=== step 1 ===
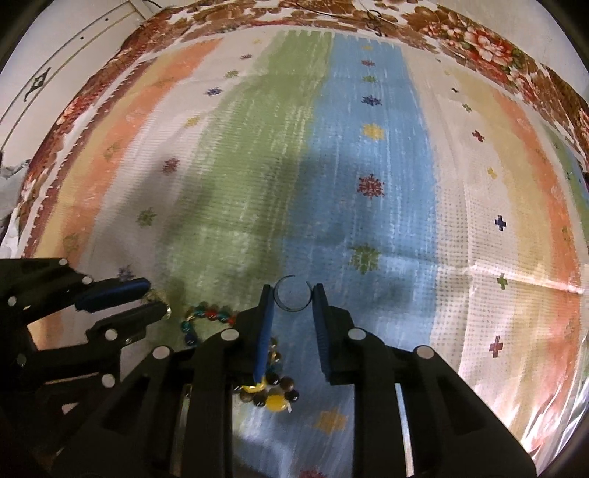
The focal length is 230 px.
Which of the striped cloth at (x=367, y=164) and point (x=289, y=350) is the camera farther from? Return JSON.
{"result": "striped cloth at (x=367, y=164)"}
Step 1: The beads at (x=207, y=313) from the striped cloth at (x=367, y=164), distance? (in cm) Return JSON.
{"result_cm": 17.2}
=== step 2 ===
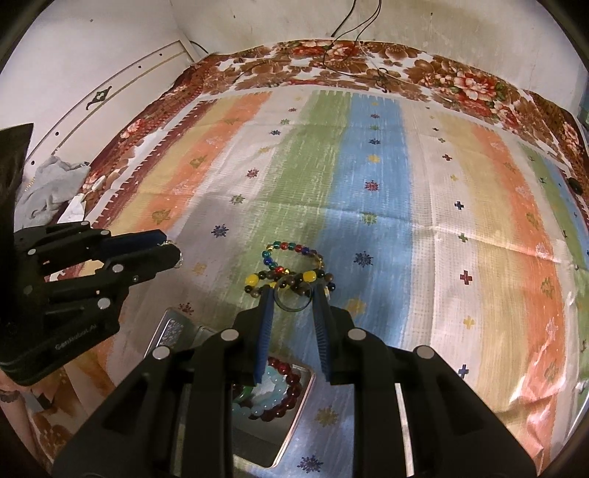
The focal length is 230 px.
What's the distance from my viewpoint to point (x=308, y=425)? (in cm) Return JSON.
{"result_cm": 15.9}
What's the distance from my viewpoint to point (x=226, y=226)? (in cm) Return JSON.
{"result_cm": 30.3}
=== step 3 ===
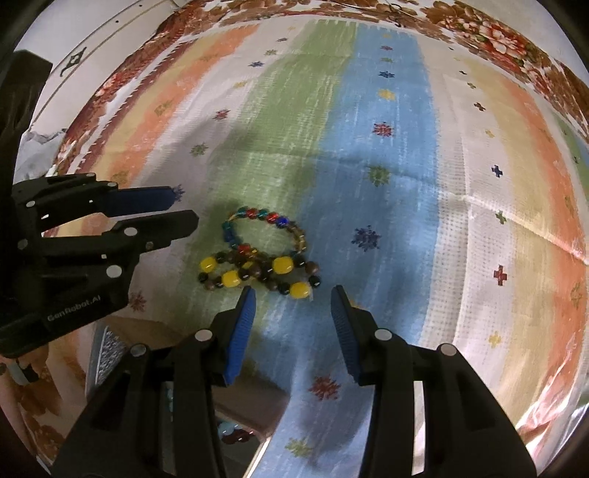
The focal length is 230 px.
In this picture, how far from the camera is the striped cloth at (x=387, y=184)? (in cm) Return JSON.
{"result_cm": 17.9}
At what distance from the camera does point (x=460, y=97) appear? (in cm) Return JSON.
{"result_cm": 20.1}
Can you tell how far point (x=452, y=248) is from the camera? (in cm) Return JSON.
{"result_cm": 15.4}
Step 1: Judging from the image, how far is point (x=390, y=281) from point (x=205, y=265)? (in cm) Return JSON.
{"result_cm": 13.3}
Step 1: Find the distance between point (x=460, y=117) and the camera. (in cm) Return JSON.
{"result_cm": 19.7}
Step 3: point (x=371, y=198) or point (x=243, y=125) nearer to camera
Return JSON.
{"result": "point (x=371, y=198)"}
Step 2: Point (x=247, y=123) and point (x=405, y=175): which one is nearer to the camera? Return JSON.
{"result": "point (x=405, y=175)"}
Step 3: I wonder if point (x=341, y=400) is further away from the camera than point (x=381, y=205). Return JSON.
{"result": false}
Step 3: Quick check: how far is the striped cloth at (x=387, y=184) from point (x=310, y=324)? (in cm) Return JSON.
{"result_cm": 13.0}
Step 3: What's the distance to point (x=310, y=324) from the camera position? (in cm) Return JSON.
{"result_cm": 15.6}
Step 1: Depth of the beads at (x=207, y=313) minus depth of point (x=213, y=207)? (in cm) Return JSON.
{"result_cm": -2.7}
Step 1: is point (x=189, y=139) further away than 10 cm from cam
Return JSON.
{"result": true}
